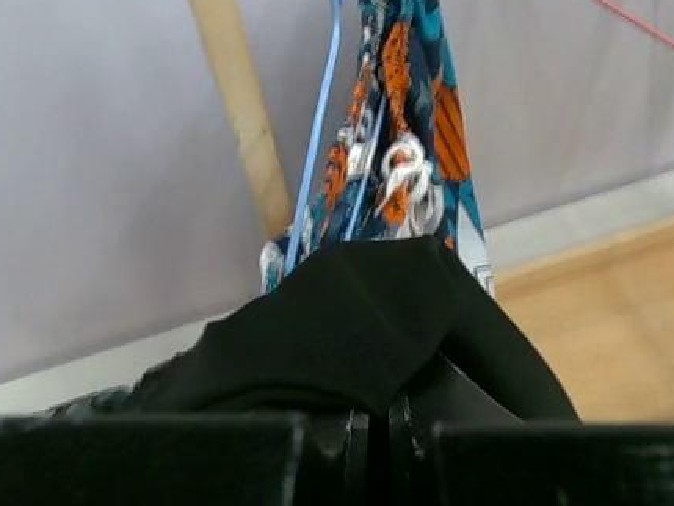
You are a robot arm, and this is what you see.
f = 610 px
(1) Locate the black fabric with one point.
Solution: (353,325)
